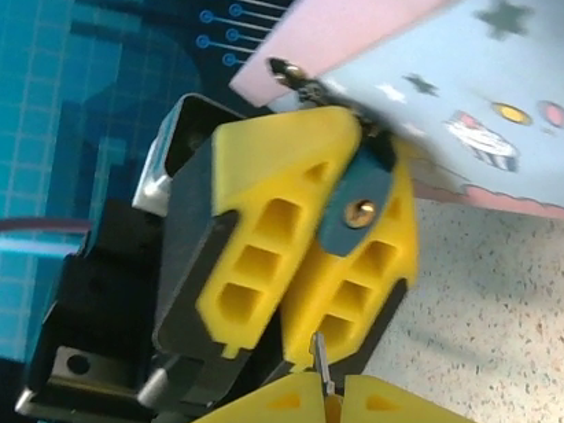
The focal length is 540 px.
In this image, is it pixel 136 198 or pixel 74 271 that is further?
pixel 136 198

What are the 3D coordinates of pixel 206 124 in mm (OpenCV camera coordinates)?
(-29, -35, 216)

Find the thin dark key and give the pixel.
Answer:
(320, 361)

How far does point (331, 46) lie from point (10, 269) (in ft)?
2.237

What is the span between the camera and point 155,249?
0.581ft

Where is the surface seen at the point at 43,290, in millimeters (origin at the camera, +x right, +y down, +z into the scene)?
(-300, 100, 705)

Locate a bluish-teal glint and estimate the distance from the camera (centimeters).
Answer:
(350, 209), 12.9 centimeters

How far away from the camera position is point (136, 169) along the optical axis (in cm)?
73.7

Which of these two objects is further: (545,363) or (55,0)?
(55,0)

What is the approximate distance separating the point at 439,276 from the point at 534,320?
0.081 metres

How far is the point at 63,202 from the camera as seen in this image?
0.714 meters

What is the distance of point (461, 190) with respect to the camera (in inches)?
5.31

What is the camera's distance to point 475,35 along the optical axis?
0.086 meters

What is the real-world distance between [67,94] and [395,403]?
730 millimetres

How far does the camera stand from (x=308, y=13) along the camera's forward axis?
0.116m

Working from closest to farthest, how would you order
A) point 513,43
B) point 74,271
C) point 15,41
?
point 513,43 → point 74,271 → point 15,41

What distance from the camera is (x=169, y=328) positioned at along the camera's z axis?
0.132 meters

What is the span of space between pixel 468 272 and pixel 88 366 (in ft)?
0.589

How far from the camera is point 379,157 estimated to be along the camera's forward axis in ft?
0.447
